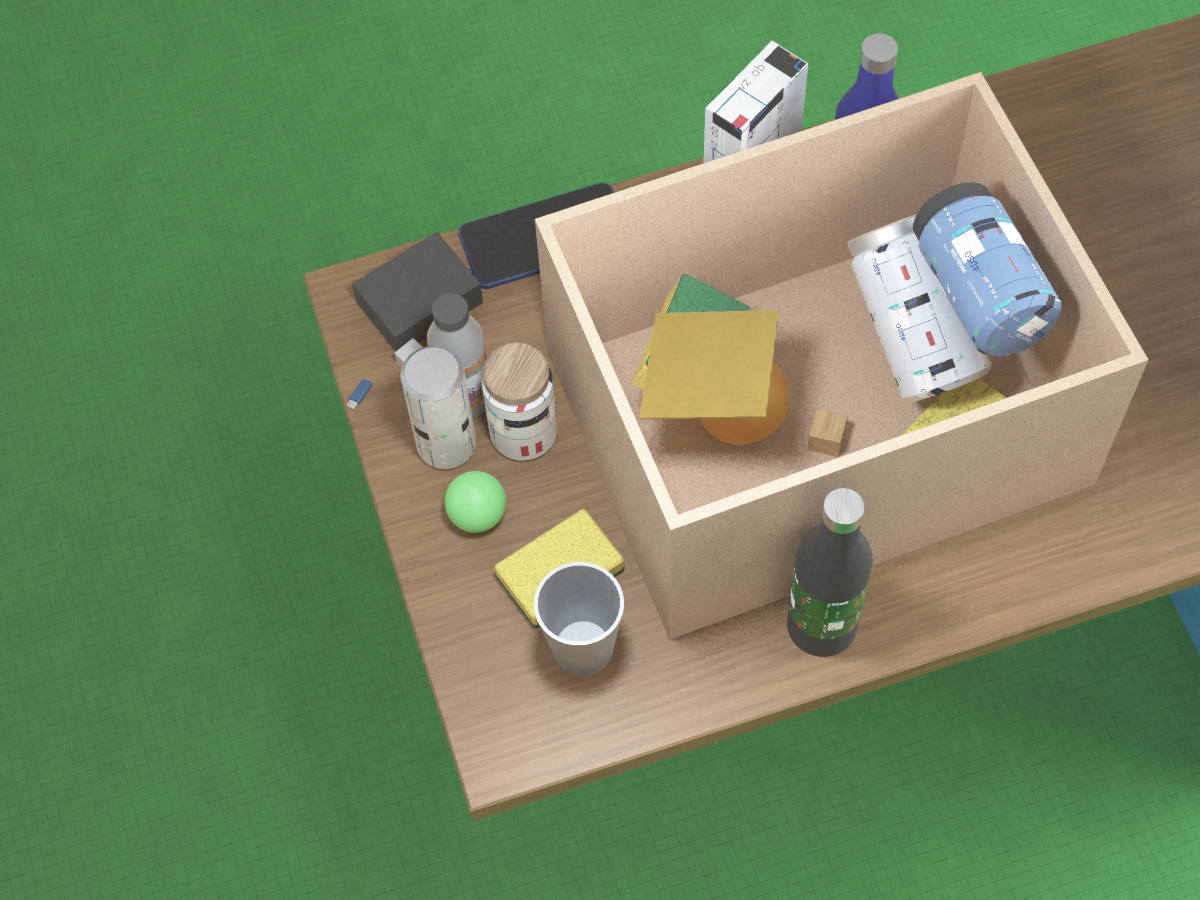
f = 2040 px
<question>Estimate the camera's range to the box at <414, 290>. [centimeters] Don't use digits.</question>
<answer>one hundred eighty-five centimetres</answer>
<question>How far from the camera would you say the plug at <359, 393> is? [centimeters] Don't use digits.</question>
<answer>one hundred eighty-four centimetres</answer>
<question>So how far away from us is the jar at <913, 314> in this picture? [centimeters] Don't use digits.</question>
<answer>one hundred seventy-two centimetres</answer>
